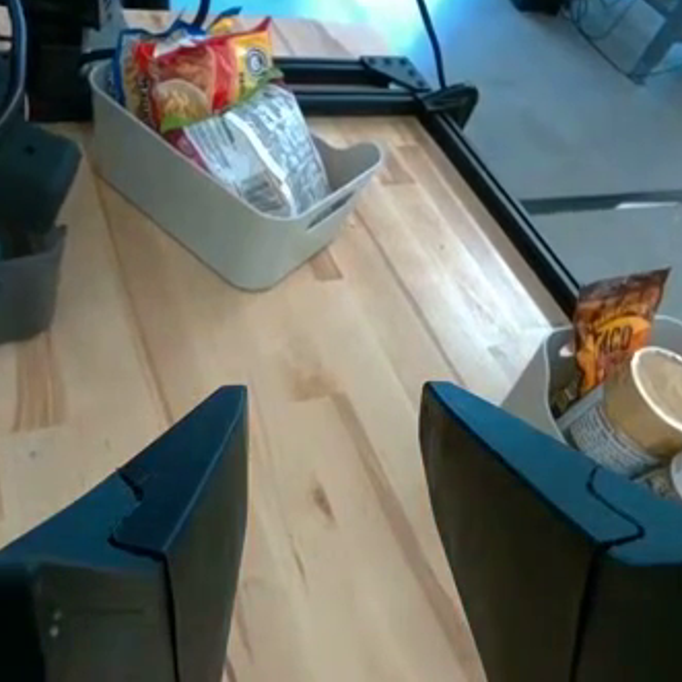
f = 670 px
[request] Fingertips to the snack-packet bin located at (254, 246), what's the distance?
[reply] 34.6 centimetres
